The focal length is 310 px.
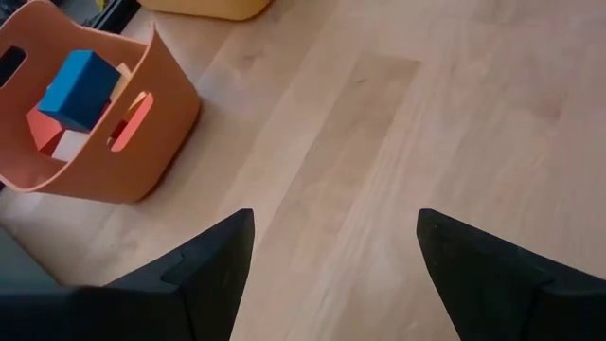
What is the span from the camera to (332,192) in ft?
0.689

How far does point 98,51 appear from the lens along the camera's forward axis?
310 mm

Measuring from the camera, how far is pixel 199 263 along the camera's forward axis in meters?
0.068

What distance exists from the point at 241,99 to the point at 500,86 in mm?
196

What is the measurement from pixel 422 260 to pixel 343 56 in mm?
168

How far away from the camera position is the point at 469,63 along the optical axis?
0.711 feet

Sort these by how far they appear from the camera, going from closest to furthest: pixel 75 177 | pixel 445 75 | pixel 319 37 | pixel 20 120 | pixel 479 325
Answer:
1. pixel 479 325
2. pixel 75 177
3. pixel 445 75
4. pixel 319 37
5. pixel 20 120

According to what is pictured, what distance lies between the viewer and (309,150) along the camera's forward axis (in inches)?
8.97

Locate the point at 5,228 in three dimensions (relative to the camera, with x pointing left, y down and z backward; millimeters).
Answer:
(289, 53, -293)

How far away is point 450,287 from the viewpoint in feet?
0.278

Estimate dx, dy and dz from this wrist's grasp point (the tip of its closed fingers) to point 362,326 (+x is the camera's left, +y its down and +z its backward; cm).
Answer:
(-2.2, 6.8, -6.5)

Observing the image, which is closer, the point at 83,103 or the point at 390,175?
the point at 390,175

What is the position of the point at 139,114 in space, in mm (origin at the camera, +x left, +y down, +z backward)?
(118, -42, -218)

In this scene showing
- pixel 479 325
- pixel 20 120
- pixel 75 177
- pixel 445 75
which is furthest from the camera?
pixel 20 120

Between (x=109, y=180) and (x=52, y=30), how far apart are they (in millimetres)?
206

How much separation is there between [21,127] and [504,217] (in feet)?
1.380

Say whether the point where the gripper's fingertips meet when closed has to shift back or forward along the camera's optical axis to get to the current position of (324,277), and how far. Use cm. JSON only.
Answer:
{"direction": "forward", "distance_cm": 8.2}

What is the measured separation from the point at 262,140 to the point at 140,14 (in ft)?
0.860

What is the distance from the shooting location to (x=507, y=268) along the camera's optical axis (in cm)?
6.4

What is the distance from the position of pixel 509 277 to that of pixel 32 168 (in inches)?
12.20

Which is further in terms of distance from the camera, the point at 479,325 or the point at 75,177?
the point at 75,177

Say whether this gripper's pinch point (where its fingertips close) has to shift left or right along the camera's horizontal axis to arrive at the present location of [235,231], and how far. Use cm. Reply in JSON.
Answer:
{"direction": "left", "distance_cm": 3.0}

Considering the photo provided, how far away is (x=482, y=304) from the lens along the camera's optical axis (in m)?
0.072

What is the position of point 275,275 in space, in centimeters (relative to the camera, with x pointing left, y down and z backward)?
(2.0, 6.6, -20.0)

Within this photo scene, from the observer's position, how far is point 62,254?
259 mm

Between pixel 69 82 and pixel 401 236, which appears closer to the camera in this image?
pixel 401 236

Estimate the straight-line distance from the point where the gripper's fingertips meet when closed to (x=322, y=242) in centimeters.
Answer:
9.4
